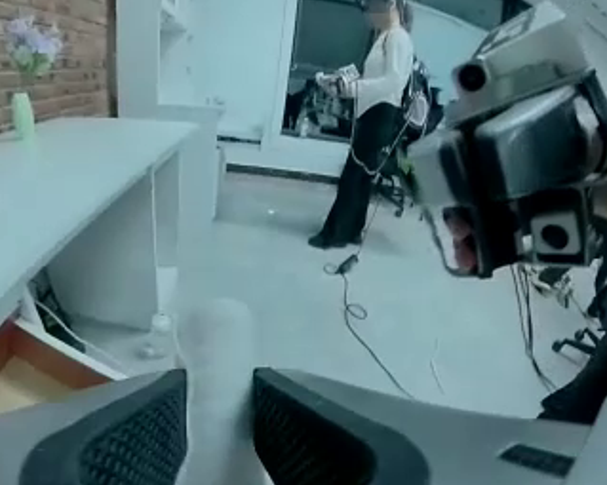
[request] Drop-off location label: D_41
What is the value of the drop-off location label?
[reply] The drop-off location label is D_41.
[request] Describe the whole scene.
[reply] A person in a light top and dark trousers stands in a room with a pale floor, holding something in front of them. A white counter with a vase of flowers is on the left, next to a brick wall, and a bulky mechanical device is on the right. Black cables run across the floor, and two dark textured gripper fingers are at the bottom.
[request] From where the camera is, is point x=242, y=162 the more distant one compared to the point near x=381, y=113?
[reply] Yes.
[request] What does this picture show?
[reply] It shows an indoor room seen past two dark gripper fingers, with a standing person, a white counter and a robotic device on the right.
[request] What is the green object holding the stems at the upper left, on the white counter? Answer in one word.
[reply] Vase
